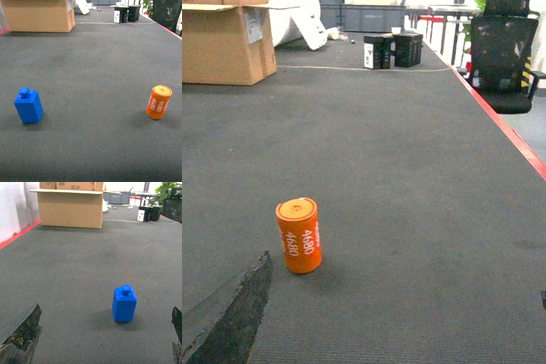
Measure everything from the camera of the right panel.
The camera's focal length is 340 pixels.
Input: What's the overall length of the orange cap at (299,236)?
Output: 89mm
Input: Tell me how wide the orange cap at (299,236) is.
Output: 41mm
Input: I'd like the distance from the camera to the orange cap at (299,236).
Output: 366mm
